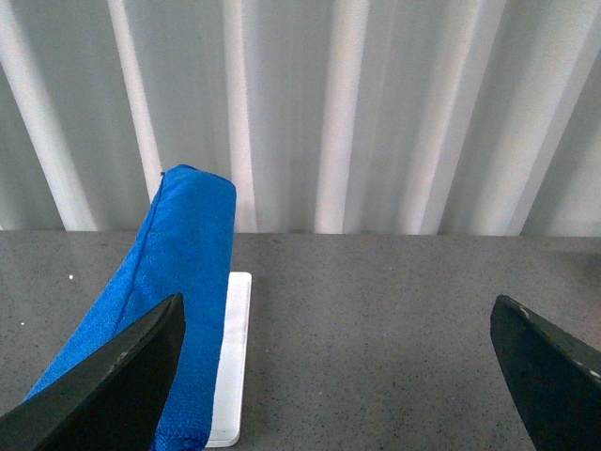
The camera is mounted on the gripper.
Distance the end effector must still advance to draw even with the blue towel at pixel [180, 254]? 16.9 cm
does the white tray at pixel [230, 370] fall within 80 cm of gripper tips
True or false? true
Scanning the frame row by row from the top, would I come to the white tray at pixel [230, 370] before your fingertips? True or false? false
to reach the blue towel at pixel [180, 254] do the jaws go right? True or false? false
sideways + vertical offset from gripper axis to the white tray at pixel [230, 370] left: 8.5 cm, down: 26.9 cm
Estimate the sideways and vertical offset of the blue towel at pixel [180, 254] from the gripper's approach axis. left: 10.3 cm, down: 9.4 cm
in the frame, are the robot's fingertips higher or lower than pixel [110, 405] higher
